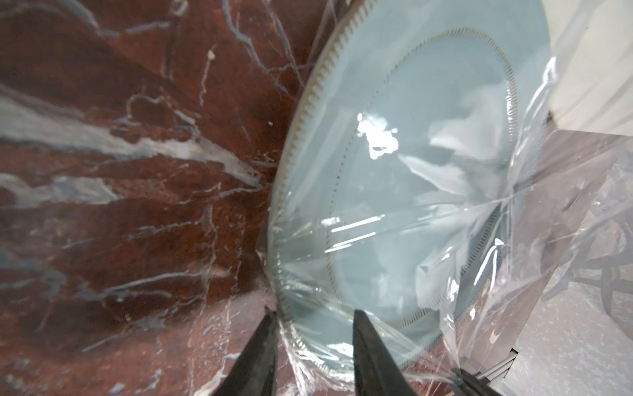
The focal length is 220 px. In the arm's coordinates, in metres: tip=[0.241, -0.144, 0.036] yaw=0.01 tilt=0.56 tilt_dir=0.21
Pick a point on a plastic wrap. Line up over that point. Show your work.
Plastic wrap: pixel (465, 146)
Going straight down, the gripper lands at: (303, 304)
Offset right in the image: about 0.104 m
Offset up in the image: about 0.061 m
Image right, in the arm's axes = (cos(yaw), sin(yaw)) = (cos(0.01), sin(0.01)) = (1.000, 0.010)
Image up, in the arm's axes = (-sin(yaw), cos(yaw)) = (-0.010, 1.000)
Move = offset right * image right + offset up * image up = 0.104 * (1.000, 0.010) + 0.061 * (-0.010, 1.000) = (0.103, 0.062) m
Target = tip + move = (0.241, -0.144) + (0.103, 0.062) = (0.344, -0.082) m
Length of the move = sqrt(0.103^2 + 0.062^2) = 0.120 m
Lined up already (within 0.02 m)? 0.120 >= 0.02, so no
